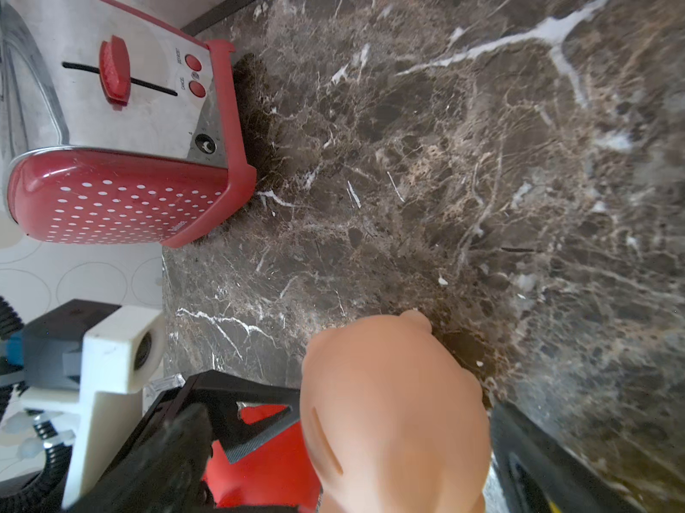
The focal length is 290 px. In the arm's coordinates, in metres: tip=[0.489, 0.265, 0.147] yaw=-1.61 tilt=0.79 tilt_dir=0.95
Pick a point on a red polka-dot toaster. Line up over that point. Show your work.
Red polka-dot toaster: at (123, 148)
Going straight down, the gripper lands at: (475, 326)
Error right in the picture ≈ -0.246 m
Error up in the picture ≈ 0.122 m
Picture right, in the arm's axes = (cos(yaw), sin(yaw)) = (cos(-1.61), sin(-1.61)) = (-0.039, -0.999)
Picture up, in the arm's axes = (-sin(yaw), cos(yaw)) = (0.999, -0.039)
Move = error right · picture right + error up · picture up = -0.246 · (-0.039, -0.999) + 0.122 · (0.999, -0.039) = (0.131, 0.241) m
Target = tip + move = (0.489, 0.265) + (0.131, 0.241) = (0.620, 0.506) m
Length of the move = √(0.131² + 0.241²) = 0.274 m
Lined up before moving (within 0.02 m)? 0.274 ≥ 0.02, so no
